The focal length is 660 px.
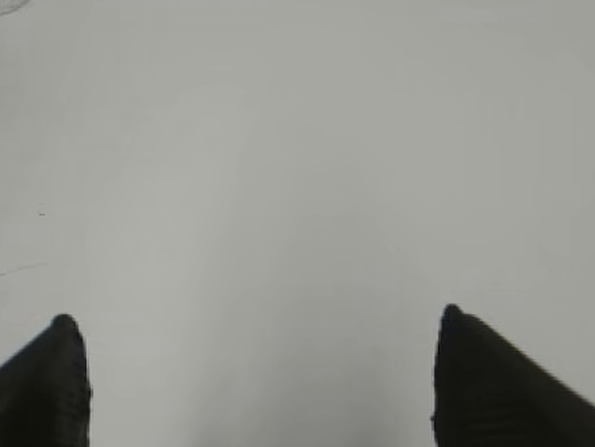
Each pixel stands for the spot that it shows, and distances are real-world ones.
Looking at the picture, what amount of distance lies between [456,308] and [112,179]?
0.712ft

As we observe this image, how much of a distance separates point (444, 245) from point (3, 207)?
0.263 meters

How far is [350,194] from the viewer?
419mm

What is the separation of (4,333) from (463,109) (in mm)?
330

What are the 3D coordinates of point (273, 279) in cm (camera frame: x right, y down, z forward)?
(-1.4, 3.2, 37.8)

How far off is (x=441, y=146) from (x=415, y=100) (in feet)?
0.146

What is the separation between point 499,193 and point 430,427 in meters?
0.166

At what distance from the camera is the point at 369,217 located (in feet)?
1.345

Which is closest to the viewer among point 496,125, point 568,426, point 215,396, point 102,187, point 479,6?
point 568,426

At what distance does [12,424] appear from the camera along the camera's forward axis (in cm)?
8.6

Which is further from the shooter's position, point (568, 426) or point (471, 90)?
point (471, 90)

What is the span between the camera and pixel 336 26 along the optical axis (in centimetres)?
51.3

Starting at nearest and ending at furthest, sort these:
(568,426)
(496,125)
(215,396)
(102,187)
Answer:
(568,426) < (215,396) < (102,187) < (496,125)

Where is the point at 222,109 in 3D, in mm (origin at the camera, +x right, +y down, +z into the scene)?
(-51, -78, 451)

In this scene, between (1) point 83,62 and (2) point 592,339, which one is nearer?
(2) point 592,339

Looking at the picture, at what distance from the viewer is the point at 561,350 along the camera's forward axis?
371 mm

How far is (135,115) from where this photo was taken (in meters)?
0.439

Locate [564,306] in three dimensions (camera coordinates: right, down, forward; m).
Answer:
(0.152, 0.047, 0.388)

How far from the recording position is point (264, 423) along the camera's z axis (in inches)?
12.99

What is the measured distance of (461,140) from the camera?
456 millimetres

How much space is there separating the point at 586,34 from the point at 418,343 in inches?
12.51

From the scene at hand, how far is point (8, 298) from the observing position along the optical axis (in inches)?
13.91

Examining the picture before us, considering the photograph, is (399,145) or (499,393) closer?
(499,393)
